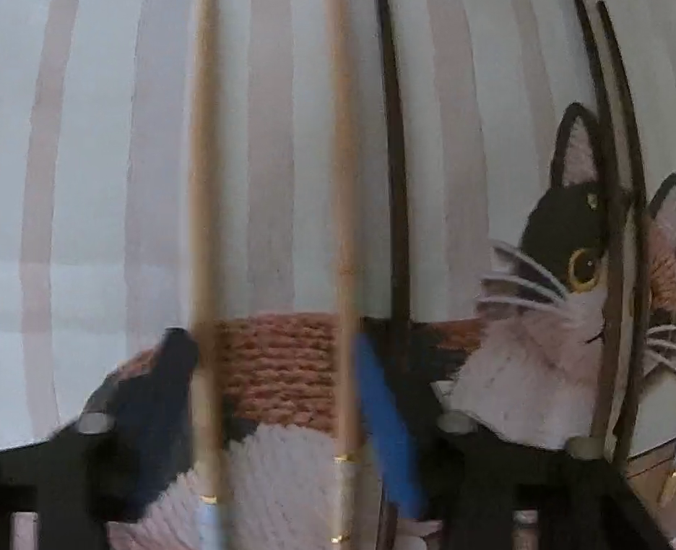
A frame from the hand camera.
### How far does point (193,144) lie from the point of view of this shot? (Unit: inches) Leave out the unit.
4.3

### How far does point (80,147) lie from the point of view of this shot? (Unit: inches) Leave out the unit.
4.1

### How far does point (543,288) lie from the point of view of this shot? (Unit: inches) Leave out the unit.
5.4

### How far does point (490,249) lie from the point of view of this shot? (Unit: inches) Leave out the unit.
5.2

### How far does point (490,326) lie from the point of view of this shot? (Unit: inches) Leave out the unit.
5.3

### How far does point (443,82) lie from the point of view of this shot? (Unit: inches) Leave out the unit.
4.9

